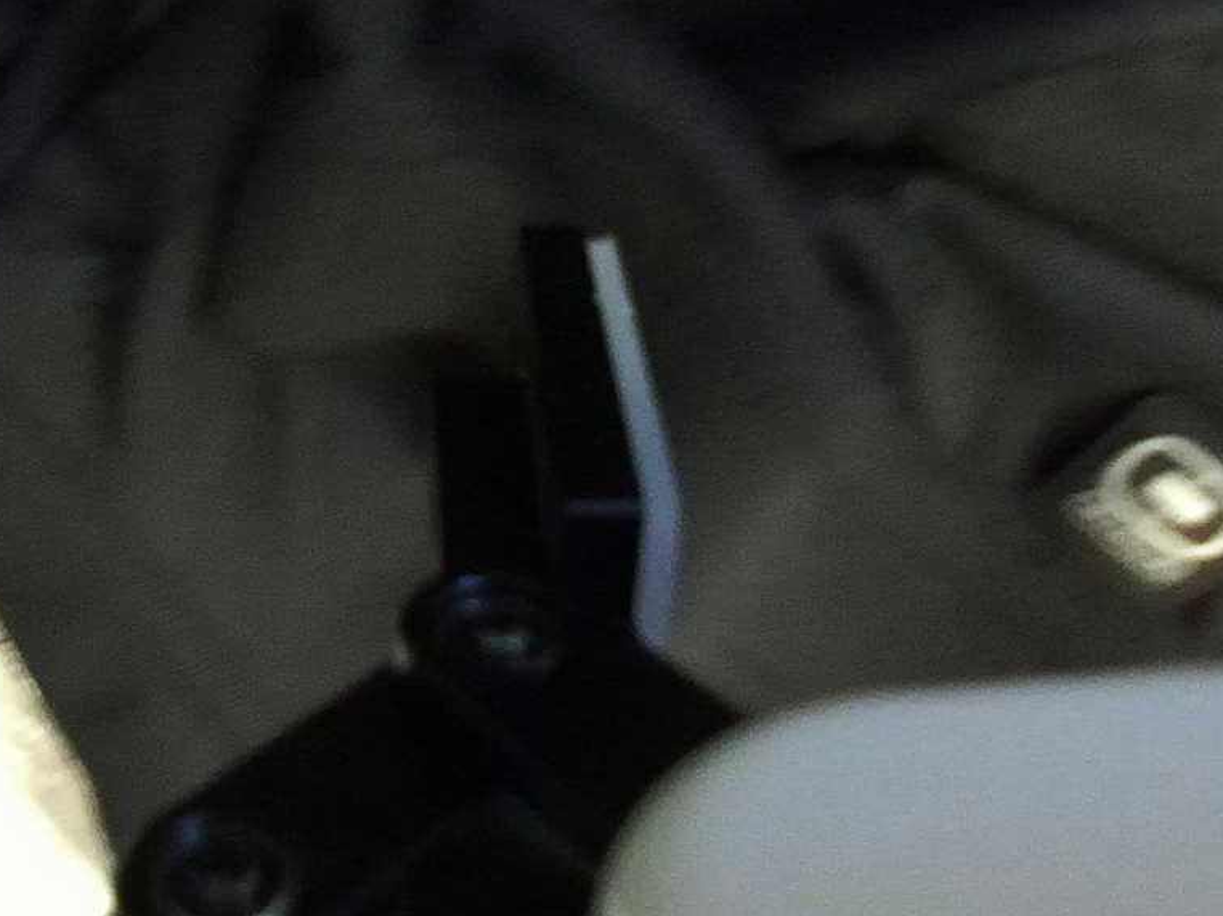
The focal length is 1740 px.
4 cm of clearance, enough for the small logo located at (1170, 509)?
Yes.

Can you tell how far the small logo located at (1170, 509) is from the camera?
210 mm.

